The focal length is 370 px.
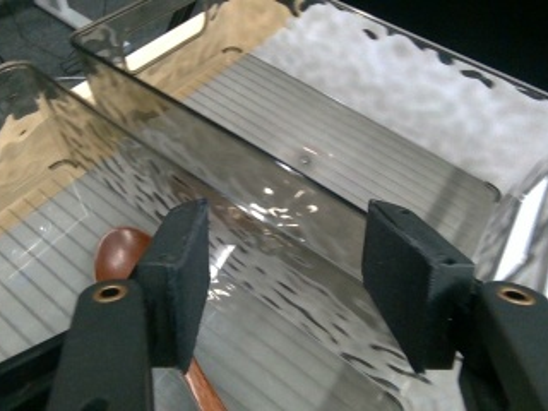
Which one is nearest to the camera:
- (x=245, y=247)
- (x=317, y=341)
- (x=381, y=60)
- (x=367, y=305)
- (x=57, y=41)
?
(x=367, y=305)

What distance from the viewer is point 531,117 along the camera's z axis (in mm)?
238

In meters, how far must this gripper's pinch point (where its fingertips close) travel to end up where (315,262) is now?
0.035

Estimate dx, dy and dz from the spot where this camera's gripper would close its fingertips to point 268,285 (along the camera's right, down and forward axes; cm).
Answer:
(-0.8, 3.4, 7.5)

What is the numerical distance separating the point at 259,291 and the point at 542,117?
20.2 centimetres

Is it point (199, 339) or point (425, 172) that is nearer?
point (199, 339)

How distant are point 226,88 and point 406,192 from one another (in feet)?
0.529

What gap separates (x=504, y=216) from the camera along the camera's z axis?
238mm

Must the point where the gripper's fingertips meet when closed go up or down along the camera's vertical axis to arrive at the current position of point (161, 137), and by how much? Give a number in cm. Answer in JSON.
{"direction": "up", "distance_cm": 4.5}

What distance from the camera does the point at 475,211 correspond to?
10.43 inches

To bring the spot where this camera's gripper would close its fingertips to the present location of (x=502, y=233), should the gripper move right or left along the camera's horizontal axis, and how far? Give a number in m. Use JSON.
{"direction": "right", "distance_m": 0.126}

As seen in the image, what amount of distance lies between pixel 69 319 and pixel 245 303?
0.094 m

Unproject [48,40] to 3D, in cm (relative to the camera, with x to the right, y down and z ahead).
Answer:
(-78.7, -57.8, 124.1)

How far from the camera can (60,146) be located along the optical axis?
22.8cm

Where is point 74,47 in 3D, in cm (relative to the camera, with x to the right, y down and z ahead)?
(-11.2, -8.9, 20.1)

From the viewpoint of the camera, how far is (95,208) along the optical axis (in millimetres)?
228

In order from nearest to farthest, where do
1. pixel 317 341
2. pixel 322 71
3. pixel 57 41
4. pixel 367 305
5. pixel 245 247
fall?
pixel 367 305
pixel 245 247
pixel 317 341
pixel 322 71
pixel 57 41

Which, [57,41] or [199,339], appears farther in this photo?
[57,41]

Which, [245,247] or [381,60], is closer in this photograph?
[245,247]

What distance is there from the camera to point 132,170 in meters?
0.194

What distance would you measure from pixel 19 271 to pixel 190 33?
203mm

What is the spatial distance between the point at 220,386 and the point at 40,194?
0.162 meters

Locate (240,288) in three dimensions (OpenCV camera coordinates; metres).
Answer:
(-0.019, 0.047, 0.210)

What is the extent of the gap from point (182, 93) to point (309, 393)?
23.1 cm

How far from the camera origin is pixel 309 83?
308 millimetres

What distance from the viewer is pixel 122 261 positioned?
185 millimetres

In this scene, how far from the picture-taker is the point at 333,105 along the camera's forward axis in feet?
0.993
